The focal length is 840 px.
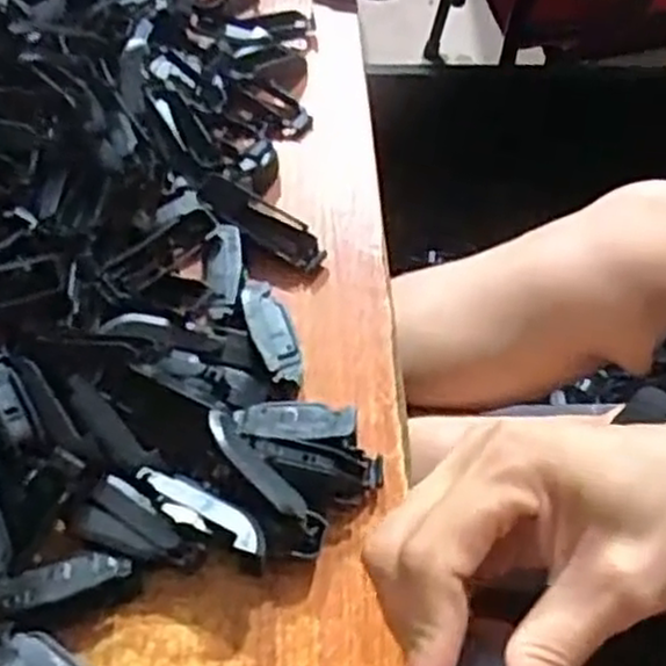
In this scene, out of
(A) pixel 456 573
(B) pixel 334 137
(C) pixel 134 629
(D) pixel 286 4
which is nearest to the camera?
(A) pixel 456 573

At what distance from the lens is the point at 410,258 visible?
3.036ft

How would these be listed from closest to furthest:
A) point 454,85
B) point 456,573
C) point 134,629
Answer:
point 456,573 < point 134,629 < point 454,85

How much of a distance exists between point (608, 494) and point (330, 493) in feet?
0.385

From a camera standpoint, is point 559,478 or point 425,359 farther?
point 425,359

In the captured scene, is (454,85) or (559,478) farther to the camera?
(454,85)

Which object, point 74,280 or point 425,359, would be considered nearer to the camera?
point 74,280

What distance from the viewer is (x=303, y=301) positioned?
0.380m

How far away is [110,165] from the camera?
386 mm

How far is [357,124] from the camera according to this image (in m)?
0.428

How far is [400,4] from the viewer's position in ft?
4.371

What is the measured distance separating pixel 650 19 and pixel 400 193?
329mm

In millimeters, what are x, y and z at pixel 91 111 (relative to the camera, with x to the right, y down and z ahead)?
(-110, -103, 395)

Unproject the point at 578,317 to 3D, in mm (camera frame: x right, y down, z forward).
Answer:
(127, -9, 425)

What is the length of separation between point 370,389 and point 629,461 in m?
0.143

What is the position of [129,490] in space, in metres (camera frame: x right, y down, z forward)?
(-0.072, 0.055, 0.321)

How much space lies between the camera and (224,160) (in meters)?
0.401

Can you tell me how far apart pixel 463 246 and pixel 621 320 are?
51.3 cm

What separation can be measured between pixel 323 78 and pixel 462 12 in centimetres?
89.7

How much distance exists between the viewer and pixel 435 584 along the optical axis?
0.221m

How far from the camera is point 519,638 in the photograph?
0.226 meters

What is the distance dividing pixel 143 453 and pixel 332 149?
0.183 m

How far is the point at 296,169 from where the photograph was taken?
0.420 m
